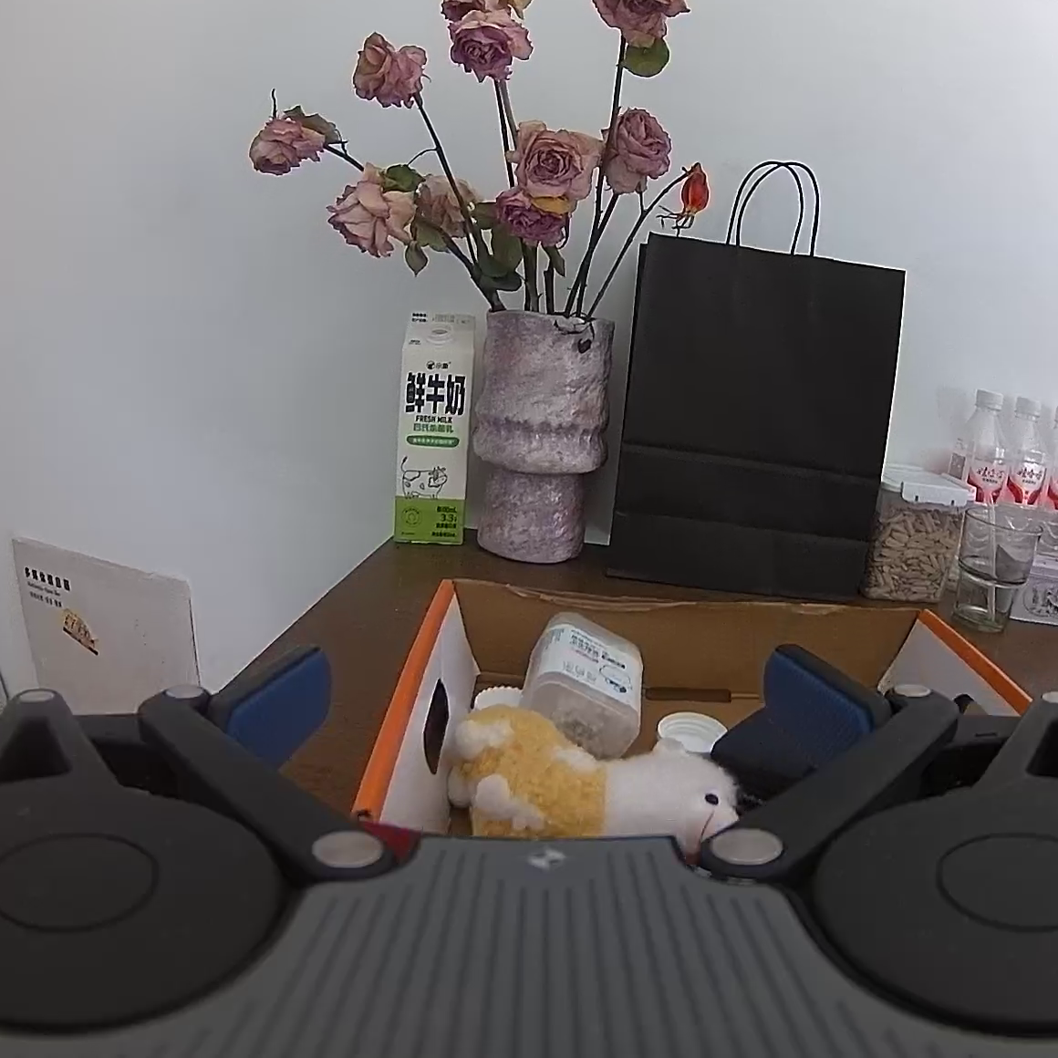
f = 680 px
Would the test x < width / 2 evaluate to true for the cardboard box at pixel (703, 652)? no
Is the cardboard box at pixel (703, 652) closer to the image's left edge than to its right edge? no
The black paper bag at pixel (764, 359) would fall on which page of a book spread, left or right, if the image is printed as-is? right
